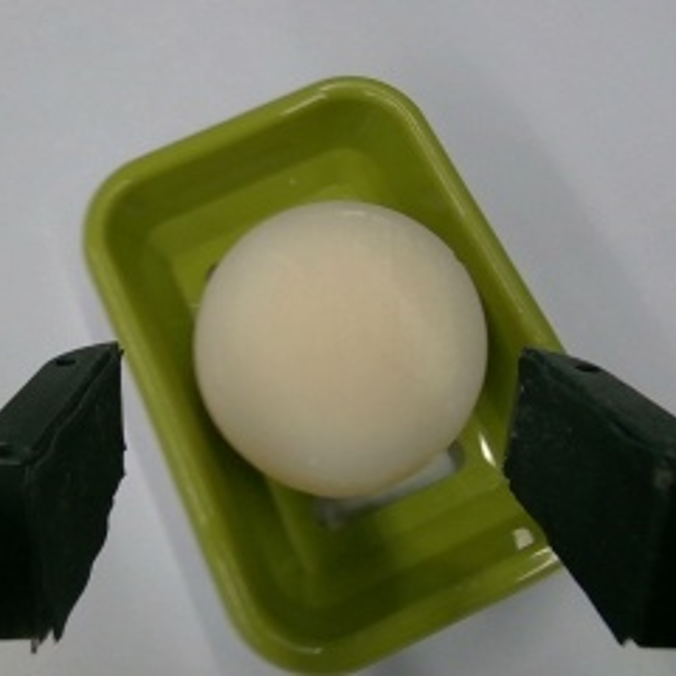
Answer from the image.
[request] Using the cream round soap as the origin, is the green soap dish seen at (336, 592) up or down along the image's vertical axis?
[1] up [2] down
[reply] [2] down
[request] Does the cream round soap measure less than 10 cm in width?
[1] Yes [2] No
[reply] [1] Yes
